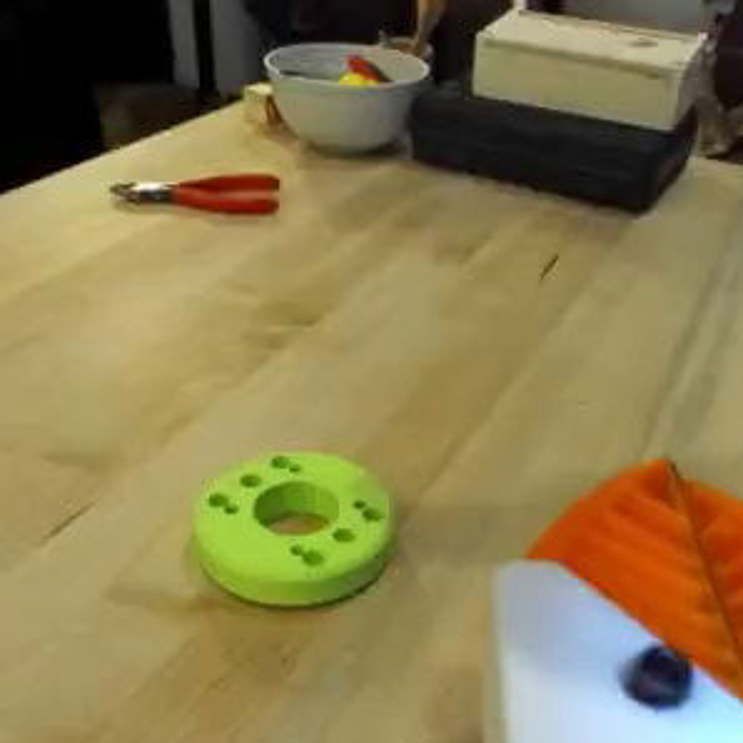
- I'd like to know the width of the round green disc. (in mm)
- 85 millimetres
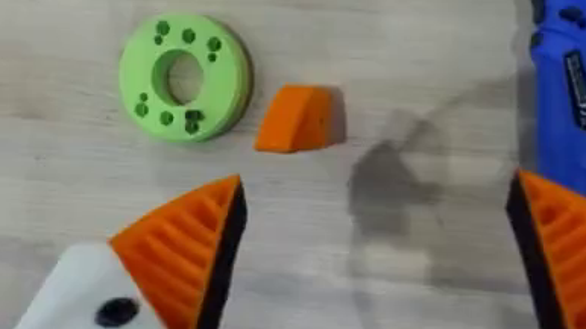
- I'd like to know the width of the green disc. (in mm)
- 89 millimetres
